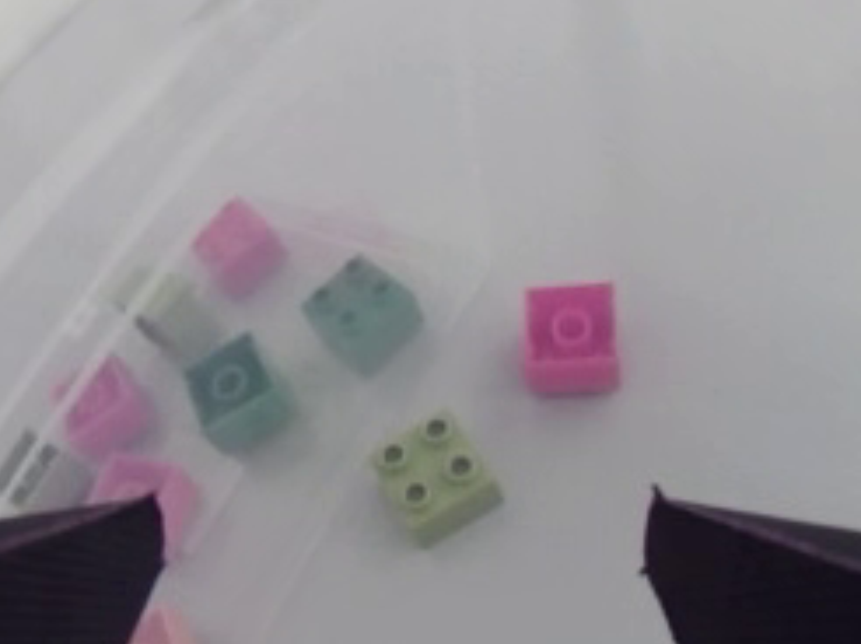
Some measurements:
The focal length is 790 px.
Query: In the real world, how wide is the lime brick located at (439, 481), in metres?
Result: 0.030 m.
